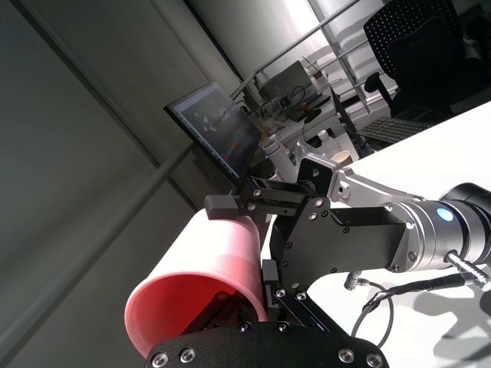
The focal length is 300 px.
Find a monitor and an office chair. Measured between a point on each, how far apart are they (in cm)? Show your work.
Monitor: pixel (219, 134), depth: about 118.9 cm
Office chair: pixel (430, 46), depth: about 162.4 cm
Gap across the image: about 124.6 cm
Depth gap = 162.4 - 118.9 = 43.5 cm
Straight-line distance = sqrt(gap across the image^2 + depth gap^2) = sqrt(124.6^2 + 43.5^2) = 132.0 cm
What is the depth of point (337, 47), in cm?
271.6
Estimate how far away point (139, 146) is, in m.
1.375
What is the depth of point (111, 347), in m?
0.839
